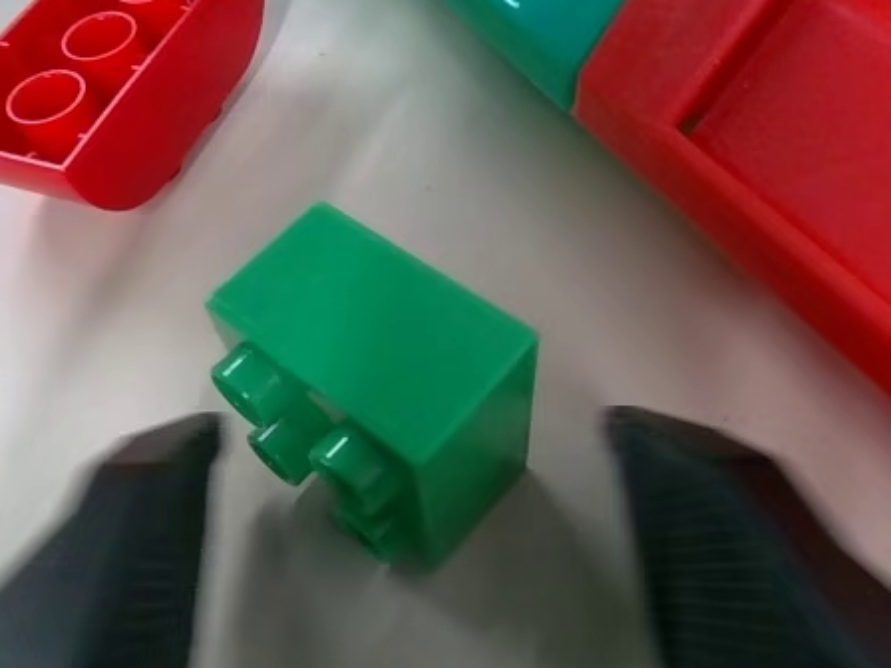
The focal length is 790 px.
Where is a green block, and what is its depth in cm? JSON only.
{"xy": [372, 382], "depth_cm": 8.7}
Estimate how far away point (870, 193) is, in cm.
7.4
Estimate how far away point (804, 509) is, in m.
0.071
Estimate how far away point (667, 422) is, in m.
0.095
